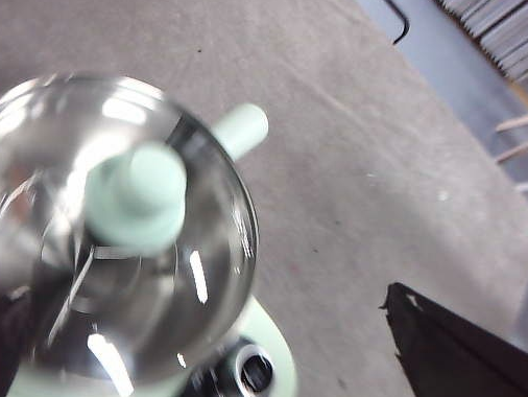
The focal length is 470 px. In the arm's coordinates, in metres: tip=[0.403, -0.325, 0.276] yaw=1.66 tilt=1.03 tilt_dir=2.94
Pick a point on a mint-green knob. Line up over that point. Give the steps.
Mint-green knob: pixel (137, 197)
Where the gripper would land: (113, 382)
Gap right in the image ≈ -0.008 m (as if seen from straight overhead; perspective puts the point's pixel right of the landing spot)
Gap up in the image ≈ 0.064 m
Image right, in the arm's axes = (cos(yaw), sin(yaw)) = (cos(1.66), sin(1.66)) = (-0.089, 0.996)
Image up, in the arm's axes = (-sin(yaw), cos(yaw)) = (-0.996, -0.089)
Move = gap right · image right + gap up · image up = -0.008 · (-0.089, 0.996) + 0.064 · (-0.996, -0.089) = (-0.063, -0.014) m
Goal = tip + move = (0.403, -0.325) + (-0.063, -0.014) = (0.340, -0.339) m
Distance to move = √((-0.063)² + (-0.014)²) = 0.065 m
Already lined up (within 0.02 m)? 0.065 ≥ 0.02, so no
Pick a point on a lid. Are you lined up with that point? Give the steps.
Lid: pixel (93, 238)
Where the gripper would land: (113, 382)
Gap right in the image ≈ -0.019 m
Gap up in the image ≈ 0.055 m
Image right, in the arm's axes = (cos(yaw), sin(yaw)) = (cos(1.66), sin(1.66)) = (-0.089, 0.996)
Image up, in the arm's axes = (-sin(yaw), cos(yaw)) = (-0.996, -0.089)
Move = gap right · image right + gap up · image up = -0.019 · (-0.089, 0.996) + 0.055 · (-0.996, -0.089) = (-0.053, -0.024) m
Goal = tip + move = (0.403, -0.325) + (-0.053, -0.024) = (0.350, -0.349) m
Distance to move = √((-0.053)² + (-0.024)²) = 0.058 m
Lined up (within 0.02 m)? 0.058 ≥ 0.02, so no
